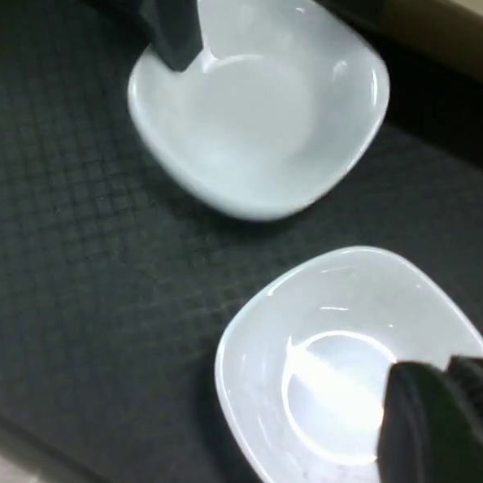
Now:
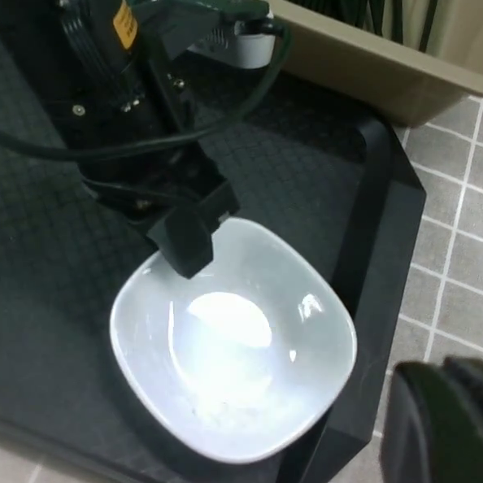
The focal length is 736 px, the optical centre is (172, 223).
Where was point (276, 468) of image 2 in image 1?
out of view
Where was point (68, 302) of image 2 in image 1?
[174, 338]
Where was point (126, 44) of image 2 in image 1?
moved
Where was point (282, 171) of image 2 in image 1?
[448, 201]
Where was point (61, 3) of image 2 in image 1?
moved
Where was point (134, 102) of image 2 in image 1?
moved
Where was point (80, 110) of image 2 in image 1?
moved
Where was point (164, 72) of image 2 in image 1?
moved
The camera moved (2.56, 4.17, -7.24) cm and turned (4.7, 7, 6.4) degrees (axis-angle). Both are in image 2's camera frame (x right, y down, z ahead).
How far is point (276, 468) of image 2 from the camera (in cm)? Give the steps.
Match in image 1: out of view, so can't triangulate
Estimated depth ≈ 40.9 cm
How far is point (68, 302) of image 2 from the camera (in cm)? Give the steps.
Match in image 1: (174, 338)
Lens distortion: small
Corrected for the turn = (174, 338) rotated by (-4.7, -7, -6.4) degrees = (100, 406)
Shift in y = 406 - 302 = 104 px
Pixels from centre = 406 - 223 = 183 px
Depth = (focal length · move down - pixels from centre · move ahead) / shift = (736 · 4.17 - 183 · (-7.24)) / 104 = (3069.12 - (-1324.92)) / 104 = 4394.04 / 104 = 42.3 cm
